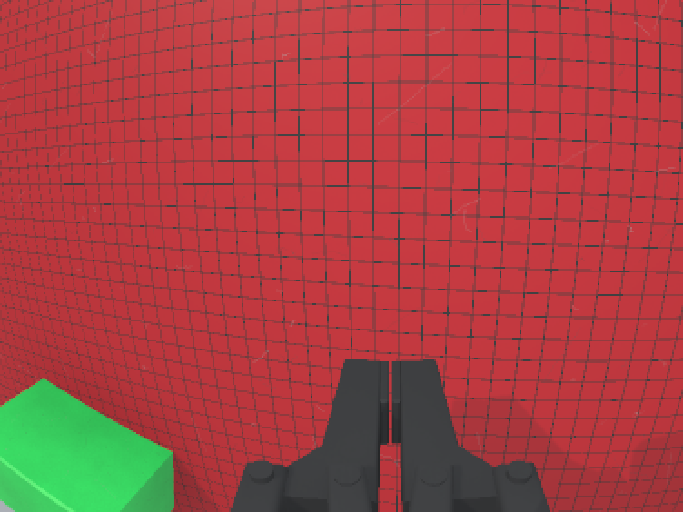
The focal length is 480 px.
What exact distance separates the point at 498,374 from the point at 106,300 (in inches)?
6.28

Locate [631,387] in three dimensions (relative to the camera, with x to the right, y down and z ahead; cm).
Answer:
(9.9, 4.8, 14.0)

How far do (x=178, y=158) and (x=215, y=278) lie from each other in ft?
0.147

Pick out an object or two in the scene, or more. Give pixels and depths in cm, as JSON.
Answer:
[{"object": "block", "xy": [75, 474], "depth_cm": 17.0}]

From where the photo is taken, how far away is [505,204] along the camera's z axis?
0.445ft

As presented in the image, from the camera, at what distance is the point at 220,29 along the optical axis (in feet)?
0.473

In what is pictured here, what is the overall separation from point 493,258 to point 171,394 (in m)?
0.144

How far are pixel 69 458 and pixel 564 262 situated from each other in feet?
0.704

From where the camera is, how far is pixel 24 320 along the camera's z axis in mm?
212

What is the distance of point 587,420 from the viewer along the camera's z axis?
0.147m

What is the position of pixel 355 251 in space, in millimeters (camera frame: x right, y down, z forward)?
(4, -1, 152)

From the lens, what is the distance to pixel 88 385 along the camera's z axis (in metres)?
0.209

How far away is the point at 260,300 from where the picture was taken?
0.167 meters

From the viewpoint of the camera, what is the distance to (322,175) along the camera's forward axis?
14.8cm

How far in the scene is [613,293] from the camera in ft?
0.438
